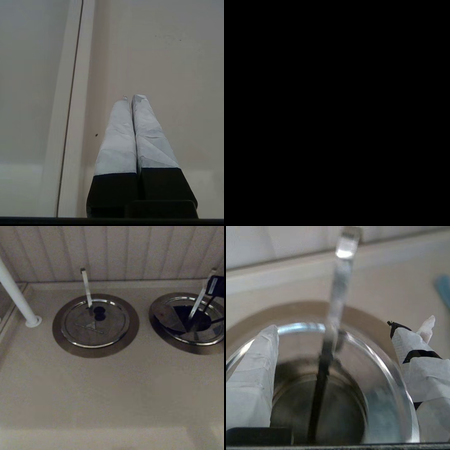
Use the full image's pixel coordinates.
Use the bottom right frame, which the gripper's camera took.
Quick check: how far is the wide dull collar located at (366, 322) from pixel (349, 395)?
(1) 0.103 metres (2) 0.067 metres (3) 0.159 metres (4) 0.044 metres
(1)
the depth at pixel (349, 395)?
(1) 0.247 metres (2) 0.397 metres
(1)
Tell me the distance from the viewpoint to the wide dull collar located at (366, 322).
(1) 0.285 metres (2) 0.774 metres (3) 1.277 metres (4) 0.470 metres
(1)
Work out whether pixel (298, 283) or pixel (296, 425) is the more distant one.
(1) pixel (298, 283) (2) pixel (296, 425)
(1)
